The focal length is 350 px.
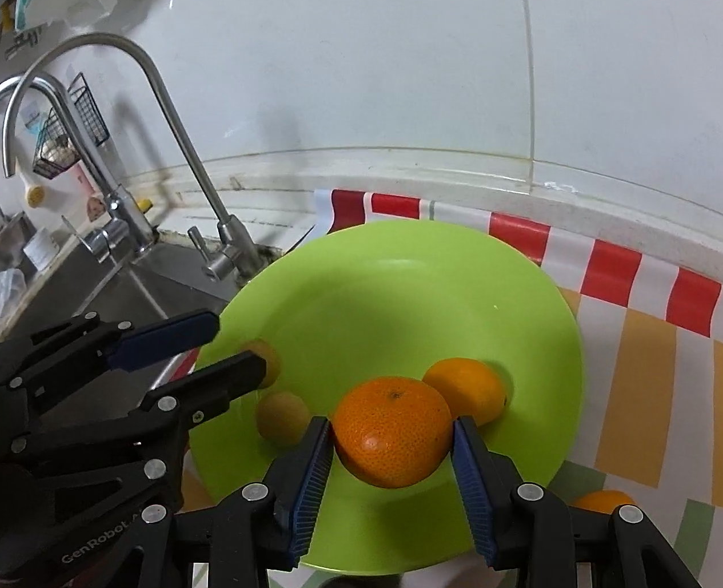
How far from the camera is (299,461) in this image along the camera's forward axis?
87mm

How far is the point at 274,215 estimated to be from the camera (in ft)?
1.148

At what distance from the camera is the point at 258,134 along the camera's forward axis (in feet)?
1.036

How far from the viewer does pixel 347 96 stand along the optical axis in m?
0.238

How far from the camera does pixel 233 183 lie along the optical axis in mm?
368

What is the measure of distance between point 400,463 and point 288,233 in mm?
261

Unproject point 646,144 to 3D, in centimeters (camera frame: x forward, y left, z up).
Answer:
(14.2, -16.1, 9.4)

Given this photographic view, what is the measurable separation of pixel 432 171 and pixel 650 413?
0.690 feet

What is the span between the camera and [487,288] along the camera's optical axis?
194mm

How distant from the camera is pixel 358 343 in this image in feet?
0.652

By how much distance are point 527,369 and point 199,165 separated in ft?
0.844

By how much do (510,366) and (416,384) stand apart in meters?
0.070

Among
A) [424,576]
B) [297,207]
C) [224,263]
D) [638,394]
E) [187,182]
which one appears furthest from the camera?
[187,182]

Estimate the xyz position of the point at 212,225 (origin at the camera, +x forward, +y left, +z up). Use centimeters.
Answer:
(39.0, 17.7, 8.5)

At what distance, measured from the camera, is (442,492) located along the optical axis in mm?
125

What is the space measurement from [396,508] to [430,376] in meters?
0.058

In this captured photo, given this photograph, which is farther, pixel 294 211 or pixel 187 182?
pixel 187 182

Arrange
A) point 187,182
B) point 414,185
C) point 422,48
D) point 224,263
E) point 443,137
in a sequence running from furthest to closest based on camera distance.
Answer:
point 187,182, point 224,263, point 414,185, point 443,137, point 422,48

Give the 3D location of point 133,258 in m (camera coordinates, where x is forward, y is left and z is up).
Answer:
(0.444, 0.340, 0.061)

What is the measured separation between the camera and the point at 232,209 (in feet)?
1.288

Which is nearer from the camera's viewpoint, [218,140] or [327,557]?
[327,557]

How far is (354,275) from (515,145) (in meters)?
0.138
